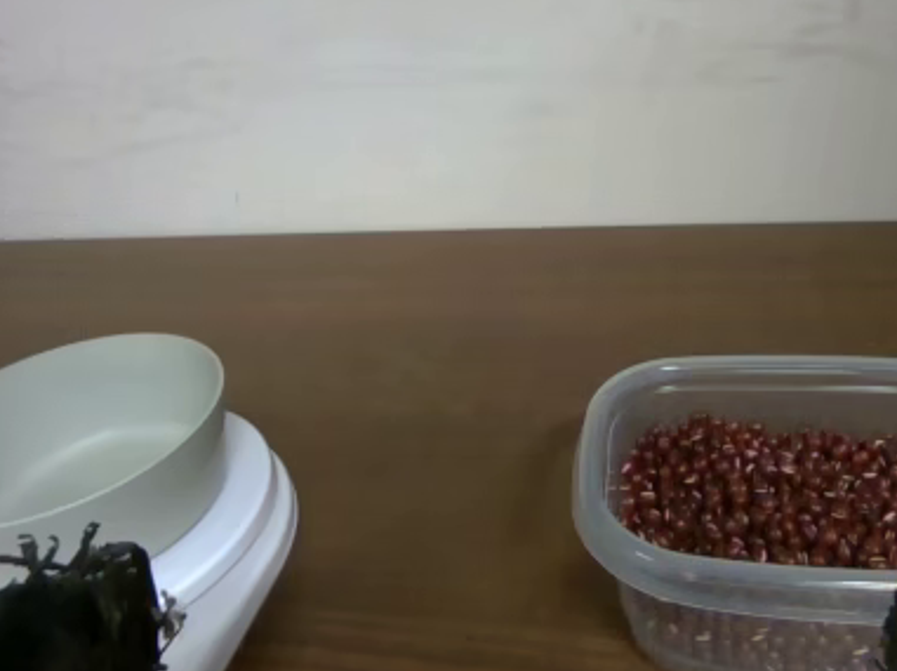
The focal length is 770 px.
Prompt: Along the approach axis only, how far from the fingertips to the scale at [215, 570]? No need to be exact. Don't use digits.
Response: Six inches.

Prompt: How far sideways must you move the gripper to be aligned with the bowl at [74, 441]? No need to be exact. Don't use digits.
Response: Left eight inches.

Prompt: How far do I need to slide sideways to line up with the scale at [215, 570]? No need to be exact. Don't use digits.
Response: Left five inches.

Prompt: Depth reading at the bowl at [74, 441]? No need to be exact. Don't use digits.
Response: Thirteen inches.

